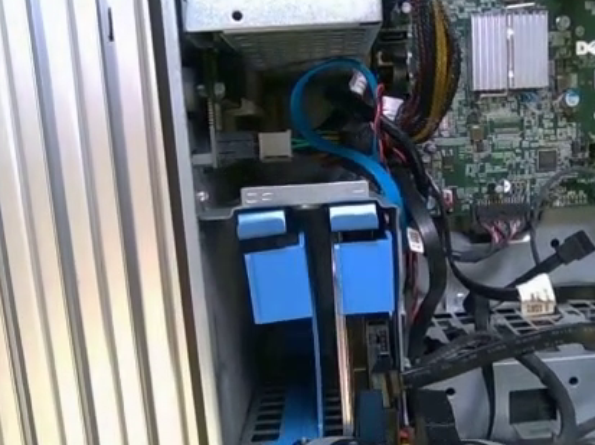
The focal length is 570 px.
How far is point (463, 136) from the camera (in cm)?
33.1
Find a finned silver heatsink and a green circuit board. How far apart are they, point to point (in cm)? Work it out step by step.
Finned silver heatsink: at (512, 48), depth ≈ 31.9 cm
Green circuit board: at (542, 102), depth ≈ 33.0 cm
Difference in the image plane ≈ 3.5 cm
Depth difference = 33.0 − 31.9 = 1.1 cm
Straight-line distance = √(difference in the image plane² + depth difference²) = √(3.5² + 1.1²) = 3.7 cm
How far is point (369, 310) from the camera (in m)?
0.204
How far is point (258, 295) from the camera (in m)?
0.200
